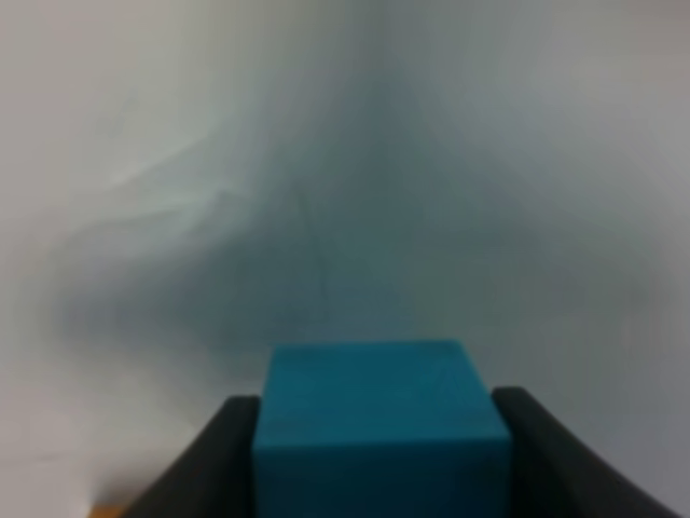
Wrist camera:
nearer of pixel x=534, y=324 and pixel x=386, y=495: Pixel x=386, y=495
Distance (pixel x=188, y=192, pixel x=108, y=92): 2.8 cm
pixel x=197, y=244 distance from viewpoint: 15.7 cm
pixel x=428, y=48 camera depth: 15.5 cm
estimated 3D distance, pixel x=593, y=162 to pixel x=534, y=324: 4.3 cm
